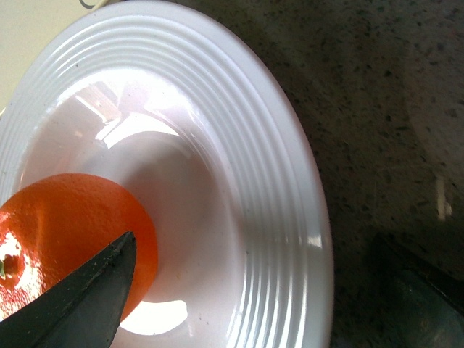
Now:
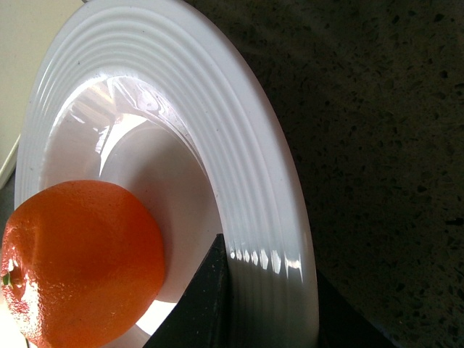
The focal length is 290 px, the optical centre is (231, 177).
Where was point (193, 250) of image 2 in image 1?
[191, 250]
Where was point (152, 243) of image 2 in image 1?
[152, 241]
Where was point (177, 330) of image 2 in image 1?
on the gripper
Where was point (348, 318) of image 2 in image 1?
on the gripper
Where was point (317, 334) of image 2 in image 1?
on the gripper
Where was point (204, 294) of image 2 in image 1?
on the gripper
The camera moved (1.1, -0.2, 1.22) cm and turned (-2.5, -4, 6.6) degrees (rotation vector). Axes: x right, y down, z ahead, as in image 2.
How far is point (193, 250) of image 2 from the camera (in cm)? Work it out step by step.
Same point in image 1: (191, 250)
Lens distortion: small
Corrected for the turn = (191, 250) rotated by (2.5, 4, -6.6) degrees = (219, 239)
Shift in x = 219 − 193 = 26 px
Pixels from centre = 219 − 231 = -12 px
Depth = (focal length × move right − pixels from centre × move ahead) ÷ shift = (290 × 1.1 − (-12) × 1.22) ÷ 26 = (319 − (-14.64)) ÷ 26 = 333.64 ÷ 26 = 12.8 cm
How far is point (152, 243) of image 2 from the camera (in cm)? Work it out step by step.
Same point in image 1: (152, 241)
Lens distortion: small
Corrected for the turn = (152, 241) rotated by (2.5, 4, -6.6) degrees = (181, 234)
Shift in x = 181 − 152 = 29 px
Pixels from centre = 181 − 231 = -50 px
Depth = (focal length × move right − pixels from centre × move ahead) ÷ shift = (290 × 1.1 − (-50) × 1.22) ÷ 29 = (319 − (-61)) ÷ 29 = 380 ÷ 29 = 13.1 cm
